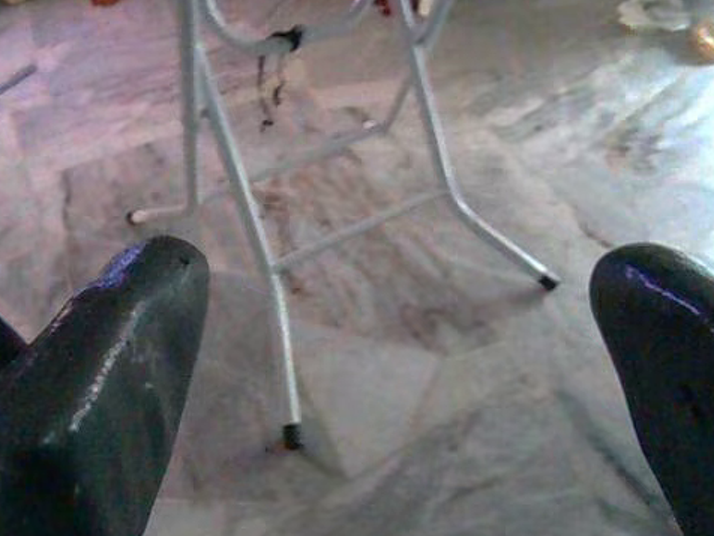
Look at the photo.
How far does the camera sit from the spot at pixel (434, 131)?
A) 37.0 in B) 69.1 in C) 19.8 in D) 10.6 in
A)
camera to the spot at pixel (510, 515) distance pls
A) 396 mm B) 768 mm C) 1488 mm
B)
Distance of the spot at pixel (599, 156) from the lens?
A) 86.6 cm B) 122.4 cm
B)
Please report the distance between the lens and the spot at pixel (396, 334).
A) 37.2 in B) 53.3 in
A)
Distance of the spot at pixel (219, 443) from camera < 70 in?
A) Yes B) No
A)
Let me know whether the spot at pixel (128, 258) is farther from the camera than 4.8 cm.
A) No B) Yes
B)
